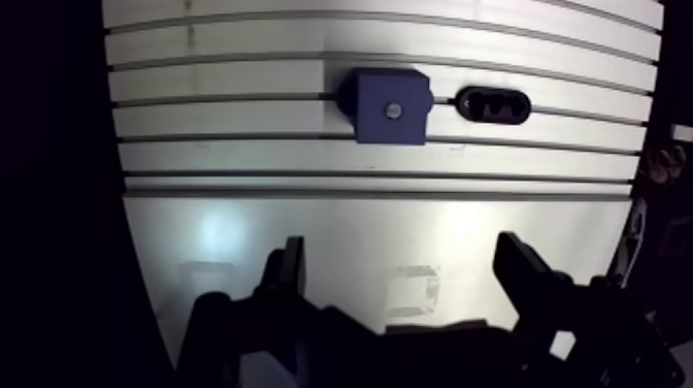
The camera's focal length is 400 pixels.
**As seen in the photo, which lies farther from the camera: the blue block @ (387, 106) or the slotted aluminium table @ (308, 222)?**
slotted aluminium table

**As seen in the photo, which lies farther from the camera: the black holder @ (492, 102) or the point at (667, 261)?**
point at (667, 261)

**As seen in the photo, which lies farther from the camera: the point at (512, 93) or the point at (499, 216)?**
point at (499, 216)

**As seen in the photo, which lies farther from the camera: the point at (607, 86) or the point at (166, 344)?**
point at (166, 344)

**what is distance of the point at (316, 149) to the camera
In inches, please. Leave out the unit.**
19.4

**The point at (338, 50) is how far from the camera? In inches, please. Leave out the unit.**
17.3

